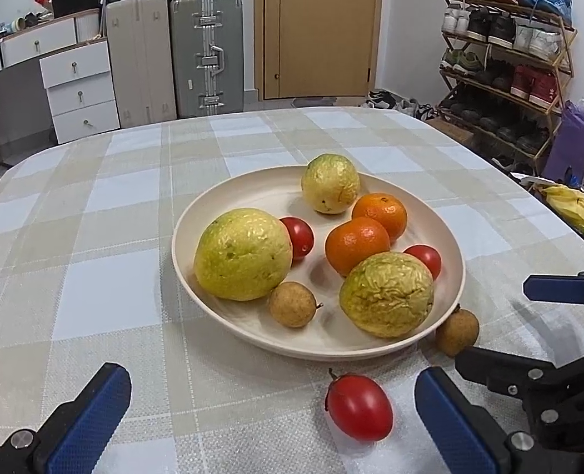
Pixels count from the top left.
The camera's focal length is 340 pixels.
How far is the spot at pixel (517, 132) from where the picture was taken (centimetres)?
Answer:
146.2
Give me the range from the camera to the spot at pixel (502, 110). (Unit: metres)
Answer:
1.617
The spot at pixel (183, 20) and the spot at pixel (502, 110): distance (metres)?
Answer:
1.823
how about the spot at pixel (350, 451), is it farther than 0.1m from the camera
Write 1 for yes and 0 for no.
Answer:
1
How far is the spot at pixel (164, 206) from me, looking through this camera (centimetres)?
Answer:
34.0
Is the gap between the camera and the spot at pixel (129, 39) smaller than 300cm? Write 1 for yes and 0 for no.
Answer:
1
